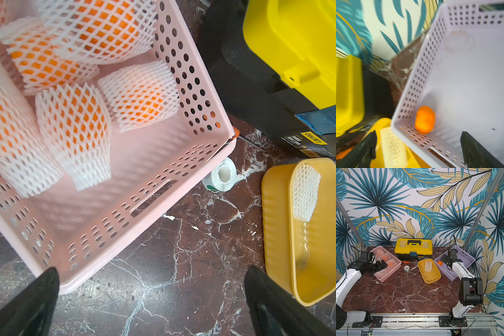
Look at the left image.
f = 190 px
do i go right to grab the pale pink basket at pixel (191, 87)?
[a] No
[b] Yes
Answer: [b] Yes
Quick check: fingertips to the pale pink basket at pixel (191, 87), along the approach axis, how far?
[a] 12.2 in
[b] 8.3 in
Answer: [b] 8.3 in
